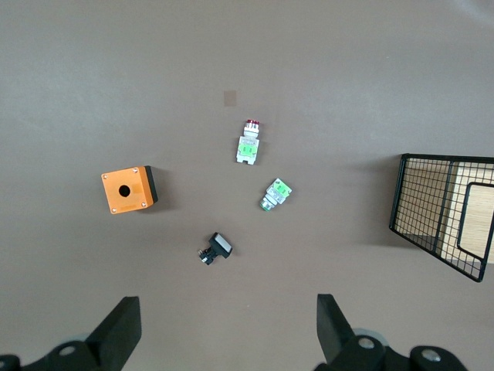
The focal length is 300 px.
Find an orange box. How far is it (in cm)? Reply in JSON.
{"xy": [129, 187], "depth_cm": 54.5}
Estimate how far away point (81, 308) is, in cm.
65.3
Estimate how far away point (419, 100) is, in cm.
57.7
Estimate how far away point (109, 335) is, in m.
0.116
